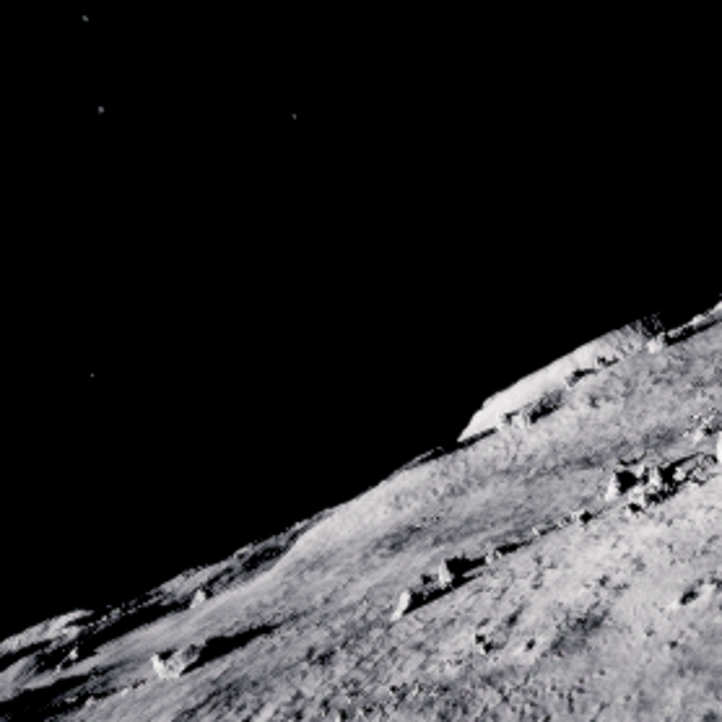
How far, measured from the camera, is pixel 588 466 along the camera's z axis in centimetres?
7222

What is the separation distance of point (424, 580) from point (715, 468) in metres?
22.9

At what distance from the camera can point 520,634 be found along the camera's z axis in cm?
2124

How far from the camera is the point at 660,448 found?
60004 millimetres

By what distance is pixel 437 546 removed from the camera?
68280 mm

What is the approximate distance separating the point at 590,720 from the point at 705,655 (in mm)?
2169

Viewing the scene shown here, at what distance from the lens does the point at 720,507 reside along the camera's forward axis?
22.9m

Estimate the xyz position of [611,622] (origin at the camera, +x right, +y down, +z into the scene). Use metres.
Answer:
(5.61, 5.90, 17.78)

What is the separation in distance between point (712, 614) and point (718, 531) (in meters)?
6.27

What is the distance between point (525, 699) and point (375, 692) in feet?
32.6

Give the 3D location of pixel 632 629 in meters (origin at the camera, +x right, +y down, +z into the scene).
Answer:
(5.62, 5.62, 16.42)

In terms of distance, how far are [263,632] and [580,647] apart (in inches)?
2260

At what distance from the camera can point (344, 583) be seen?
76368 millimetres

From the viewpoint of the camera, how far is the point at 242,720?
32.8 metres

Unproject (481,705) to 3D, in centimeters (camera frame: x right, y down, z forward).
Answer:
(260, 743, 1674)

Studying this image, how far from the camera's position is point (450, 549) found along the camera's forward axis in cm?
6233

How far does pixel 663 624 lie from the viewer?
15651 millimetres
